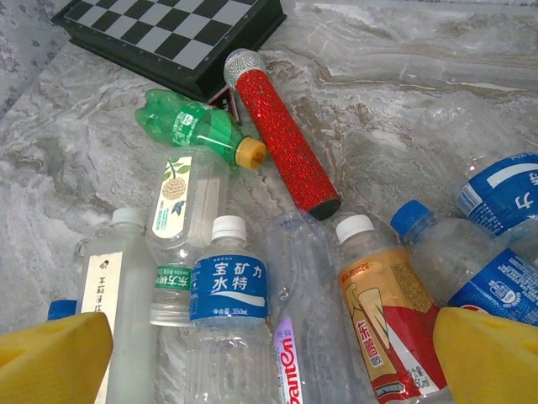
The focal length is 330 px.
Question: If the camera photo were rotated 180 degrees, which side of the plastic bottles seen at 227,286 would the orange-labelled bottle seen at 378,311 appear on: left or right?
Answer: left

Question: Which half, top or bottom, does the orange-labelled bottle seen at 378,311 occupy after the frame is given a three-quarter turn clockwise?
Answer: top

